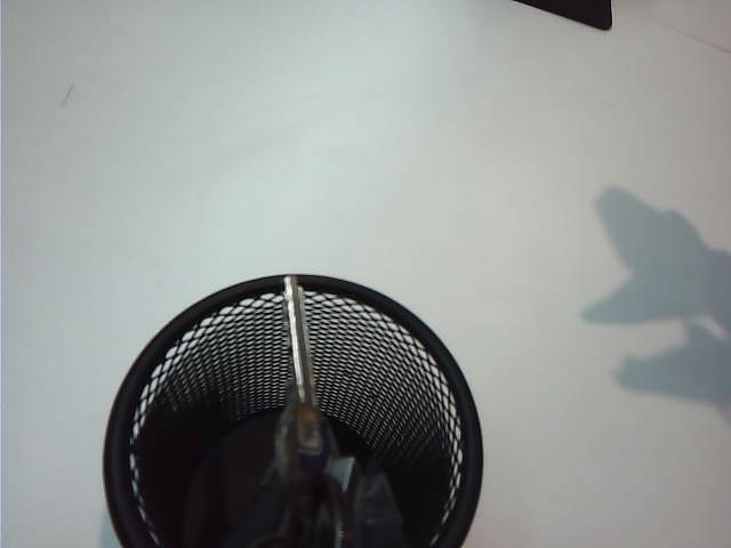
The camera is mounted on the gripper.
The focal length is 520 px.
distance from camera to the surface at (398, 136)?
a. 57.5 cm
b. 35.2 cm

b.

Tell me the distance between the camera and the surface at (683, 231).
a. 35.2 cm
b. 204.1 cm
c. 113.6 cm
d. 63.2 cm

a.

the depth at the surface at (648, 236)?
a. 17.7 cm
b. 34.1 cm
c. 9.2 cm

b.

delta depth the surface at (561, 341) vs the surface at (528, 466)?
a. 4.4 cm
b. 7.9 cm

a.

